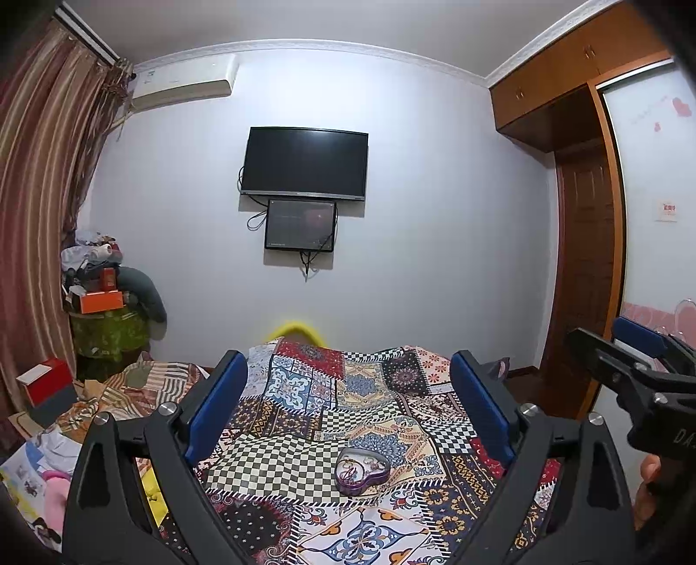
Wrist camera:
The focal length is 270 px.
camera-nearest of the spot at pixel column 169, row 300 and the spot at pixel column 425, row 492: the spot at pixel column 425, row 492
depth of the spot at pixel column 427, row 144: 159 cm
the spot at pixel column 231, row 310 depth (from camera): 153 cm
